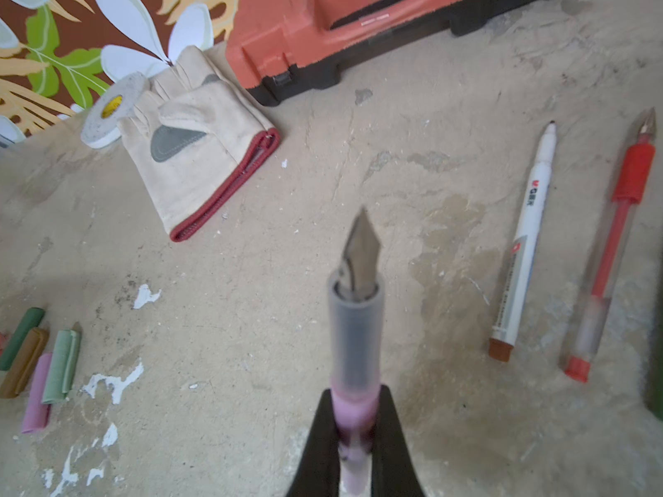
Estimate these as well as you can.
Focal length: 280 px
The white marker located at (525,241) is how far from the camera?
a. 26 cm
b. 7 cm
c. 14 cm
c. 14 cm
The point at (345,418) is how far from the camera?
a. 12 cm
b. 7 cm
b. 7 cm
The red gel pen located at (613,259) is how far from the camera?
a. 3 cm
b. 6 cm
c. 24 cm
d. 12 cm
d. 12 cm
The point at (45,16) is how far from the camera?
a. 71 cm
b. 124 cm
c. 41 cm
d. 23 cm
c. 41 cm
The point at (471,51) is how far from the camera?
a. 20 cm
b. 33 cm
a. 20 cm
